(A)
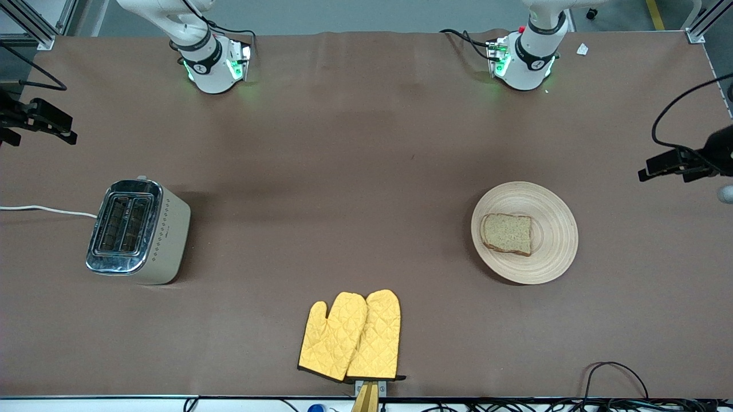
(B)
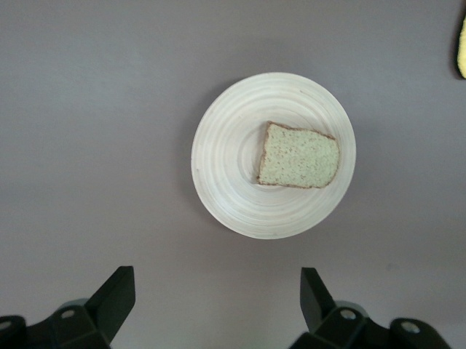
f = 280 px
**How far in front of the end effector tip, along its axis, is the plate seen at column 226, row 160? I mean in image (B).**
Approx. 14.2 inches.

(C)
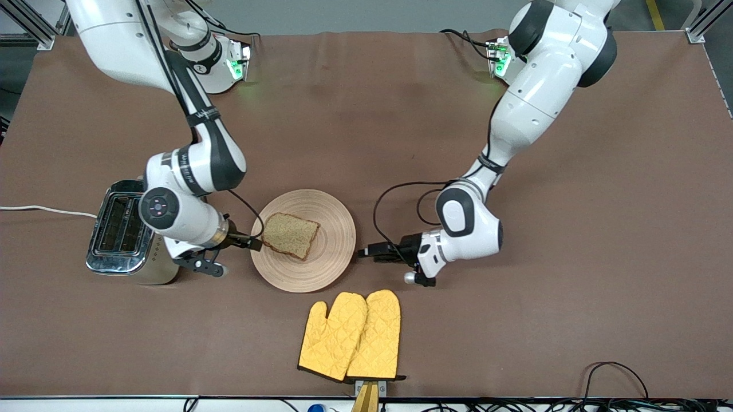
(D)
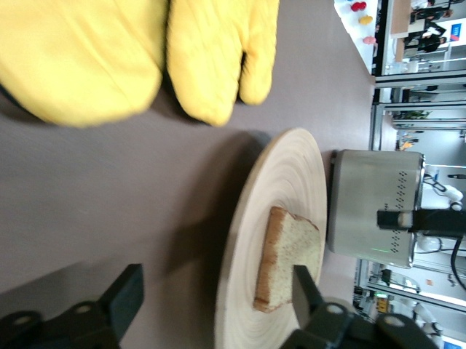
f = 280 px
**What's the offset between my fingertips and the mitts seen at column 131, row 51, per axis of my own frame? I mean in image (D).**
1.7 inches left, 5.0 inches up, 0.4 inches back.

